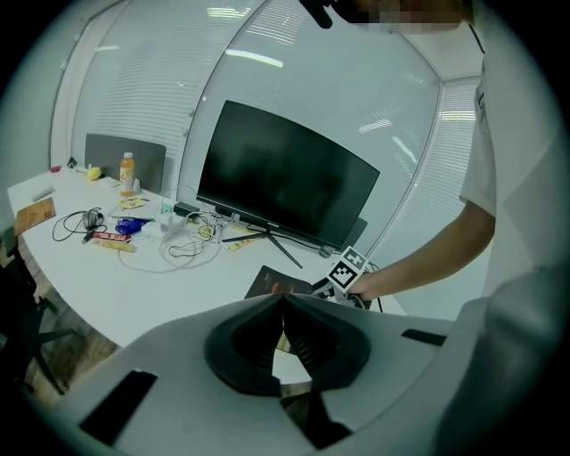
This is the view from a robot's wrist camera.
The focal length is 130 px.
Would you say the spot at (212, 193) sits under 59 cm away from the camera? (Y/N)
Y
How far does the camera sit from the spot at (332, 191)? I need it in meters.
Roughly 0.47 m
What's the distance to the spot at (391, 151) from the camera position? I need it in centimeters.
Roughly 58 cm
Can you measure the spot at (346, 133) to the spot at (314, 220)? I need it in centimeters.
Roughly 46 cm
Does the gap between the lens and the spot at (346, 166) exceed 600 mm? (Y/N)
N
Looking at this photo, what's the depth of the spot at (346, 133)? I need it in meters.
Roughly 0.53 m
